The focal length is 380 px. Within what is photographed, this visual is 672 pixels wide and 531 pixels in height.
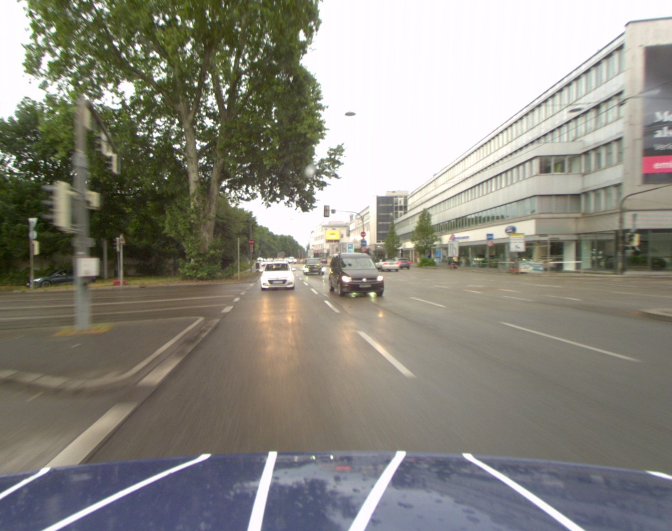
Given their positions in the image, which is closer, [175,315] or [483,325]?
[483,325]

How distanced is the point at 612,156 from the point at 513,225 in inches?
374

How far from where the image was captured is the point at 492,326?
939 centimetres

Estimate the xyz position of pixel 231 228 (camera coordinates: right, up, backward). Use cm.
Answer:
(-1339, 453, -4540)

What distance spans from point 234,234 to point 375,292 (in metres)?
41.3

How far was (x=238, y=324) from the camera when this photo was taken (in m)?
9.58

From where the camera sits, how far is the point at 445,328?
30.0 ft

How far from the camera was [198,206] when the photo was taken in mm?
25717

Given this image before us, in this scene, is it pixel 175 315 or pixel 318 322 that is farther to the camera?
pixel 175 315

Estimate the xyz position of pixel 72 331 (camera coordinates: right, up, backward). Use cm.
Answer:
(-649, -163, -834)

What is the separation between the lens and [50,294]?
1966 centimetres

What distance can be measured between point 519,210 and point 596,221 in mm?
7047

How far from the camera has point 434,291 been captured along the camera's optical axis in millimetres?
18235

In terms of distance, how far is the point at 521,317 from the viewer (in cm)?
1062

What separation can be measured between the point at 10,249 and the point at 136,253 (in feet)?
42.9

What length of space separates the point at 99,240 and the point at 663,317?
4166 cm

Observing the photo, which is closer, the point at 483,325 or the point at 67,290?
the point at 483,325

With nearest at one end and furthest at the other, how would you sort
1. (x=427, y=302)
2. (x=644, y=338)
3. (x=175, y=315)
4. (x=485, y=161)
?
(x=644, y=338) < (x=175, y=315) < (x=427, y=302) < (x=485, y=161)

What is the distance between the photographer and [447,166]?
77.3 metres

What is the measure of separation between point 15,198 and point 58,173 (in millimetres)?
6827

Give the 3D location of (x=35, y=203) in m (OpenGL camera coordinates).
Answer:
(-23.16, 4.75, -25.58)

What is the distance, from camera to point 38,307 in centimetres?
1370

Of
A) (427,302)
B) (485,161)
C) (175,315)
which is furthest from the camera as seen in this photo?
(485,161)
